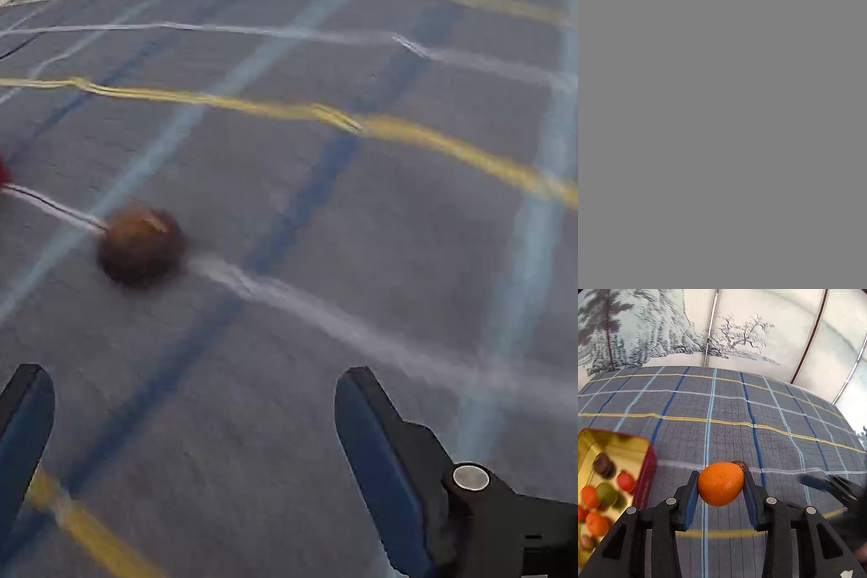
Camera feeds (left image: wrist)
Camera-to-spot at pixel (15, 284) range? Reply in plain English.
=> The photo places the spot at pixel (15, 284) at a depth of 22.5 centimeters.
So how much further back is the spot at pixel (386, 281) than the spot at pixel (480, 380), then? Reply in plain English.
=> Measured from the camera, the spot at pixel (386, 281) sits behind the spot at pixel (480, 380) by 3.2 centimeters.
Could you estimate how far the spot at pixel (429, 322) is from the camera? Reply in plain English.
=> Relative to the camera, the spot at pixel (429, 322) sits at a depth of 18.4 centimeters.
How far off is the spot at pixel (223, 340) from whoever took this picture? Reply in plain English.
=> The spot at pixel (223, 340) has a depth from the camera of 19.1 centimeters.
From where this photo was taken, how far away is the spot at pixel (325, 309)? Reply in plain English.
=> Measured from the camera, the spot at pixel (325, 309) is 19.4 centimeters away.
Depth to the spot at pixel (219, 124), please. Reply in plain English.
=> The spot at pixel (219, 124) sits 28.5 centimeters from the camera.
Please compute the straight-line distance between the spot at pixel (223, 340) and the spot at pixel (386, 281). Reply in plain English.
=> The real-world distance between the spot at pixel (223, 340) and the spot at pixel (386, 281) is approximately 6.6 centimeters.
